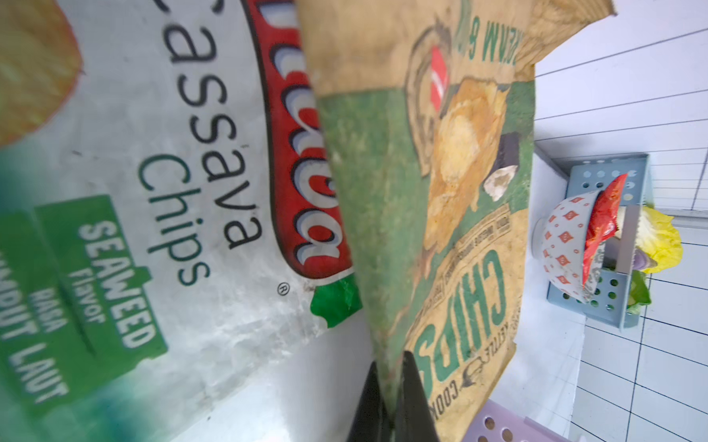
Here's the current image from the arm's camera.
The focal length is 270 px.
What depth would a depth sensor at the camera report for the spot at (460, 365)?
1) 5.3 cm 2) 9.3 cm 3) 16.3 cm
3) 16.3 cm

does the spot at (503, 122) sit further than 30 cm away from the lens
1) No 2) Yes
1) No

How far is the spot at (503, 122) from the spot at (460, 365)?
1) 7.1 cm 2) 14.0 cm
2) 14.0 cm

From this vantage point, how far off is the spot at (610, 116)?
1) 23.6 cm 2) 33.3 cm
1) 23.6 cm

